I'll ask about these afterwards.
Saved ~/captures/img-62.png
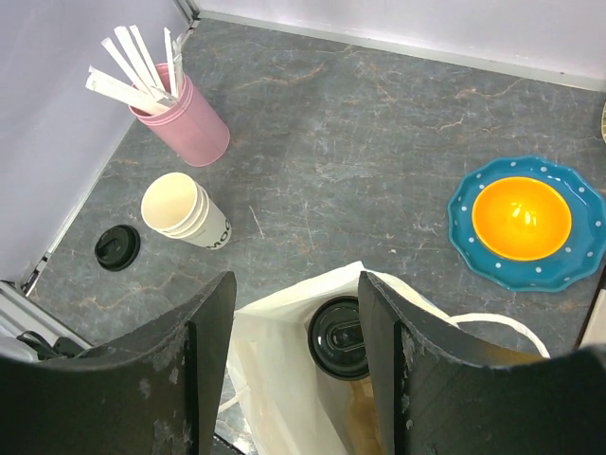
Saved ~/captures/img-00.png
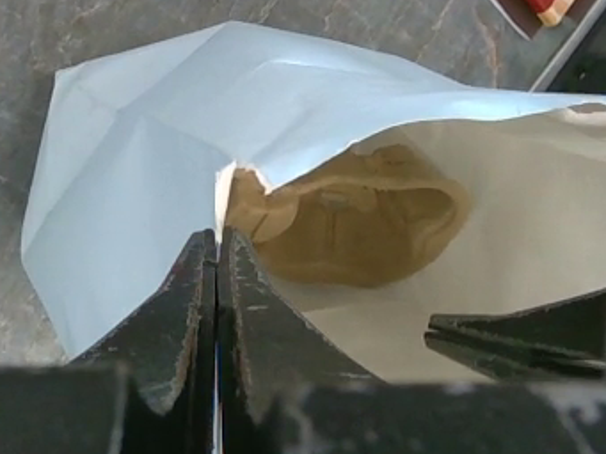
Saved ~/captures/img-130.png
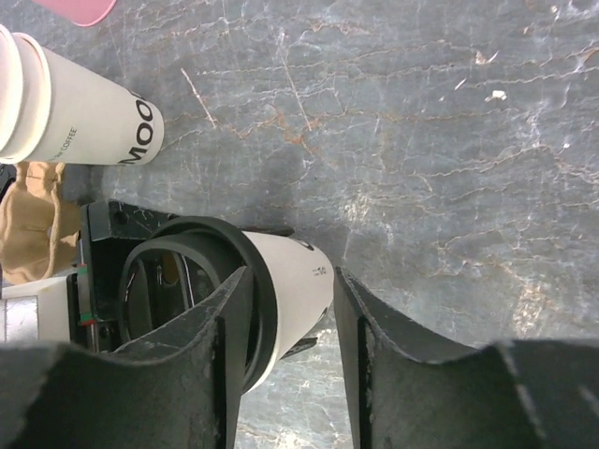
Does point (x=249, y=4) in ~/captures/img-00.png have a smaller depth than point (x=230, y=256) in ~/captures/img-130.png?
No.
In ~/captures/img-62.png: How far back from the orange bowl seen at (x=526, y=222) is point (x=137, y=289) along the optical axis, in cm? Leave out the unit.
16.9
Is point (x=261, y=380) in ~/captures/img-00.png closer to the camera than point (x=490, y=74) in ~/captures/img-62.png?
Yes.
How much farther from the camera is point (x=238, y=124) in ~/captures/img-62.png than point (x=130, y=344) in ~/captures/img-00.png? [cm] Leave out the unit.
62.9
